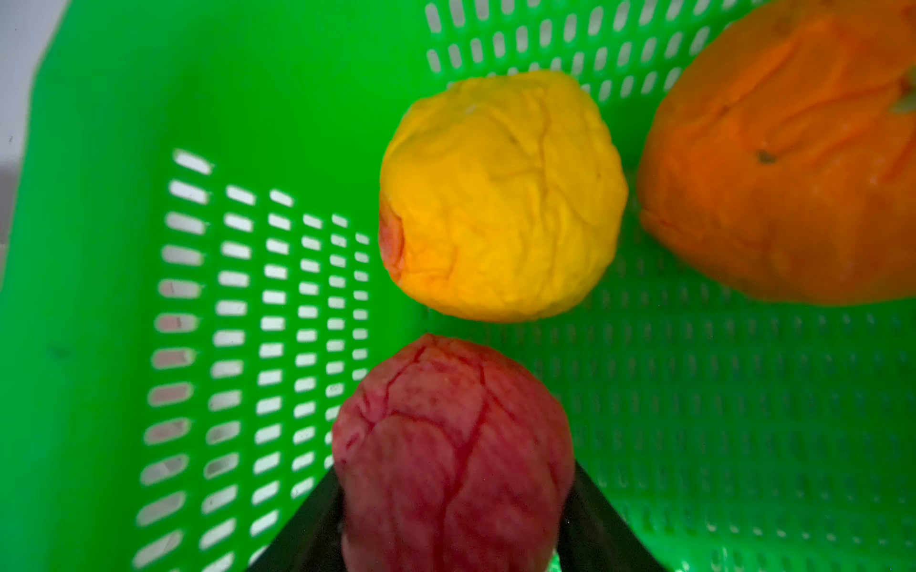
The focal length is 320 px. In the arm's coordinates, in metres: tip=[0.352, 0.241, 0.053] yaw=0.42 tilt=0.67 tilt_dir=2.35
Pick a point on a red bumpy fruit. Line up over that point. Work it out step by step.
Red bumpy fruit: at (446, 421)
Going straight down, the gripper lands at: (453, 464)
Error right in the picture ≈ 0.006 m (measured in the arm's xy plane; from this camera angle, the point appears left of the landing spot)
Error up in the picture ≈ 0.017 m
Picture right, in the arm's axes = (cos(yaw), sin(yaw)) = (cos(0.42), sin(0.42)) = (0.913, 0.408)
Picture up, in the arm's axes = (-sin(yaw), cos(yaw)) = (-0.408, 0.913)
Move = error right × picture right + error up × picture up = 0.006 × (0.913, 0.408) + 0.017 × (-0.408, 0.913) = (-0.001, 0.018) m
Target = tip + move = (0.352, 0.241) + (-0.001, 0.018) = (0.351, 0.259) m
Distance to move = √((-0.001)² + 0.018²) = 0.018 m
Lined up before the move (within 0.02 m)? 0.018 < 0.02, so yes
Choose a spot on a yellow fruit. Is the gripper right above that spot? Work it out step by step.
Yellow fruit: at (500, 198)
Going straight down, the gripper lands at: (453, 464)
Error right in the picture ≈ 0.019 m
Error up in the picture ≈ 0.063 m
Picture right, in the arm's axes = (cos(yaw), sin(yaw)) = (cos(0.42), sin(0.42)) = (0.913, 0.408)
Picture up, in the arm's axes = (-sin(yaw), cos(yaw)) = (-0.408, 0.913)
Move = error right × picture right + error up × picture up = 0.019 × (0.913, 0.408) + 0.063 × (-0.408, 0.913) = (-0.008, 0.065) m
Target = tip + move = (0.352, 0.241) + (-0.008, 0.065) = (0.344, 0.306) m
Distance to move = √((-0.008)² + 0.065²) = 0.065 m
Lined up (within 0.02 m)? 0.065 ≥ 0.02, so no
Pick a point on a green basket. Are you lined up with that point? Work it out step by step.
Green basket: at (99, 198)
Going straight down, the gripper lands at: (453, 464)
Error right in the picture ≈ -0.057 m
Error up in the picture ≈ 0.061 m
Picture right, in the arm's axes = (cos(yaw), sin(yaw)) = (cos(0.42), sin(0.42)) = (0.913, 0.408)
Picture up, in the arm's axes = (-sin(yaw), cos(yaw)) = (-0.408, 0.913)
Move = error right × picture right + error up × picture up = -0.057 × (0.913, 0.408) + 0.061 × (-0.408, 0.913) = (-0.077, 0.032) m
Target = tip + move = (0.352, 0.241) + (-0.077, 0.032) = (0.275, 0.273) m
Distance to move = √((-0.077)² + 0.032²) = 0.083 m
Lined up (within 0.02 m)? 0.083 ≥ 0.02, so no
